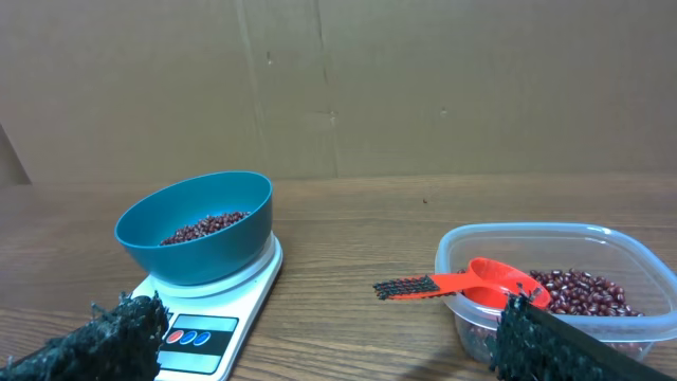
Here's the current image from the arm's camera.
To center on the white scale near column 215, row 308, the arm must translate left.
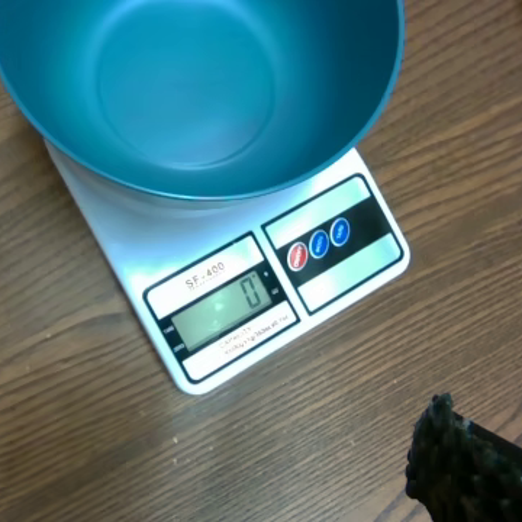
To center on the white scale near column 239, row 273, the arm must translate right.
